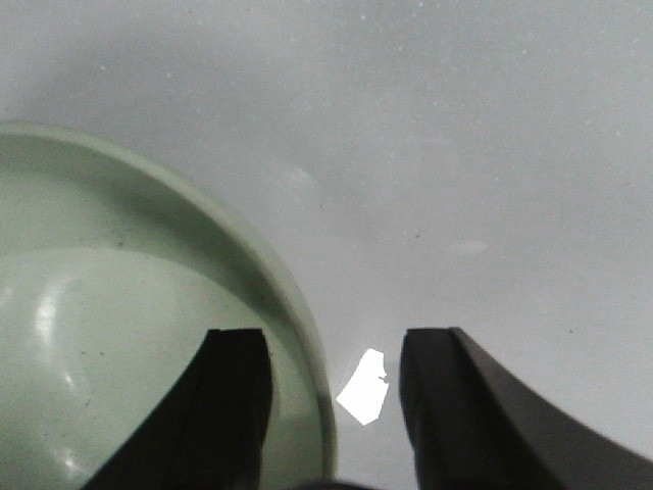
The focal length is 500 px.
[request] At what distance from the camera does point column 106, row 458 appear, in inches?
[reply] 6.6 inches
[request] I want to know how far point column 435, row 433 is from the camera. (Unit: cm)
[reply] 8.2 centimeters
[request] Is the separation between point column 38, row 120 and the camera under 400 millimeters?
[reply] yes
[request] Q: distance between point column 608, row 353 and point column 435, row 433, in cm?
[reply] 9.8 centimeters
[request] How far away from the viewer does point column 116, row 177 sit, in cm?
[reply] 14.6 centimeters
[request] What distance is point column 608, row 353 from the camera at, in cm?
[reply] 15.3 centimeters
